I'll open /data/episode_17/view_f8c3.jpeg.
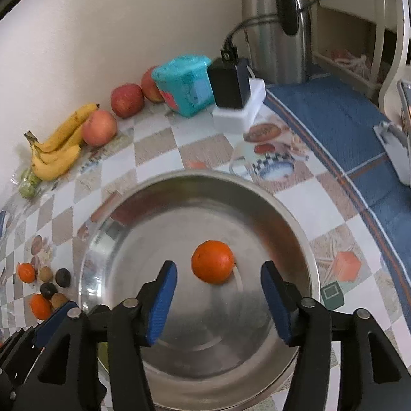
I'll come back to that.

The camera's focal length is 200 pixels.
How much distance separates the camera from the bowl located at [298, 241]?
14.1 cm
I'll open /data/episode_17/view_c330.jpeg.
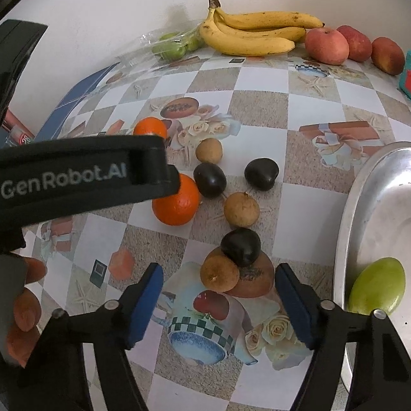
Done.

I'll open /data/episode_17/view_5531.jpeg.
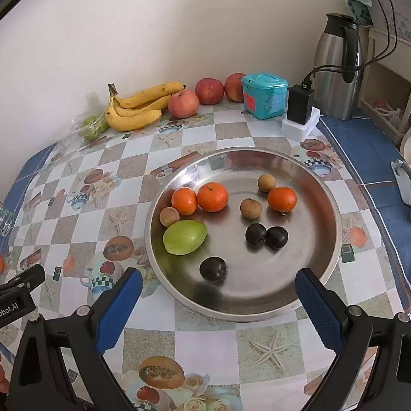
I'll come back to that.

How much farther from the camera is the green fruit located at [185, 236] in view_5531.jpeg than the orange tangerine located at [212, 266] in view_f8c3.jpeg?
6.4 cm
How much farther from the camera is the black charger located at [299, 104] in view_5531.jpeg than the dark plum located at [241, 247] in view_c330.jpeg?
15.4 cm
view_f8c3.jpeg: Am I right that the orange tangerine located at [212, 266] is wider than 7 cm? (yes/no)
No
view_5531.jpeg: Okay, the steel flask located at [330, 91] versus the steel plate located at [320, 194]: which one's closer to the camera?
The steel plate
